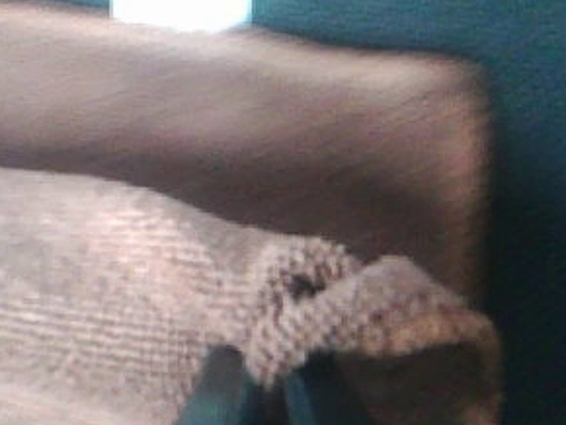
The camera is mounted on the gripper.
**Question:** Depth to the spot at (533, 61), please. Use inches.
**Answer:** 5.0 in

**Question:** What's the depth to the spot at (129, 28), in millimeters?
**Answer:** 150 mm

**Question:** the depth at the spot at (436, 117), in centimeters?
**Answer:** 13.3 cm

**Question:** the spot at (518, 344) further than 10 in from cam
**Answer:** nope

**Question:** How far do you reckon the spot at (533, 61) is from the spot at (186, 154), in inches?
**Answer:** 2.1 in

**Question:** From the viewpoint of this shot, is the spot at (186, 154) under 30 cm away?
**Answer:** yep

